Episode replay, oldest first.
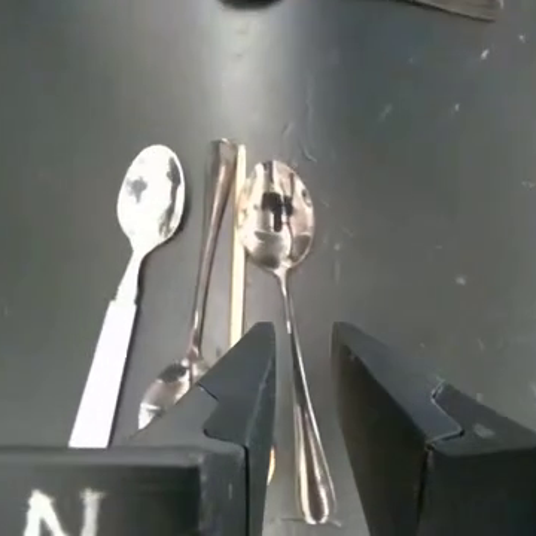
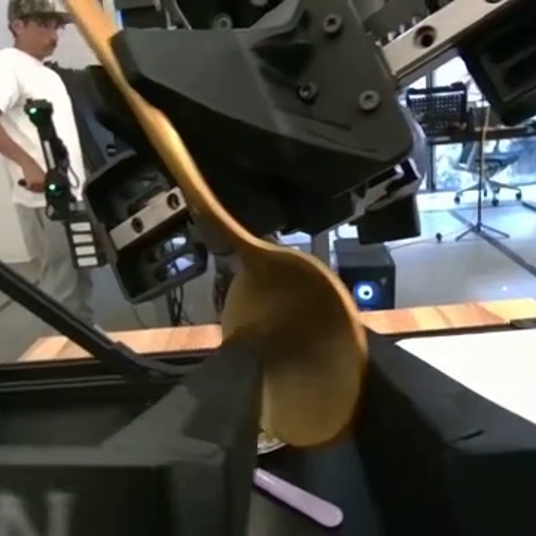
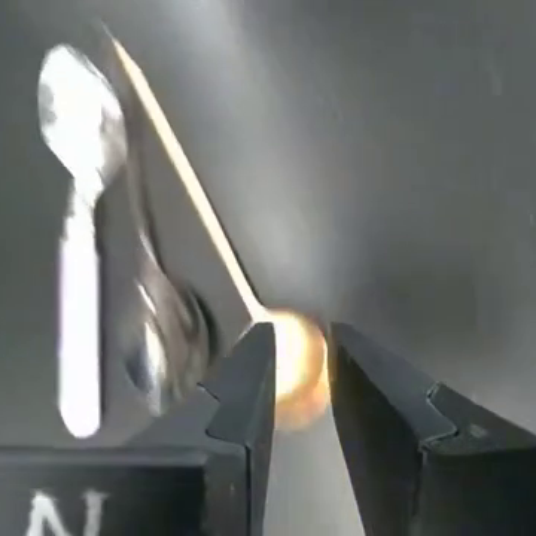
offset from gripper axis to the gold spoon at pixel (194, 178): Left: 44 millimeters, up: 16 millimeters.
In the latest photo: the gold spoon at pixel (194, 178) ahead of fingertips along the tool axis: 125 millimeters.
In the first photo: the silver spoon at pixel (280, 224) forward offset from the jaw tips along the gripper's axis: 148 millimeters.
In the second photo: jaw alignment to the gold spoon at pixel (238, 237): Left: 16 millimeters, up: 27 millimeters.
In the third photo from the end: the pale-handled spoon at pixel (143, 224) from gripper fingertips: 158 millimeters.
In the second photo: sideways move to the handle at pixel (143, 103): Left: 34 millimeters.
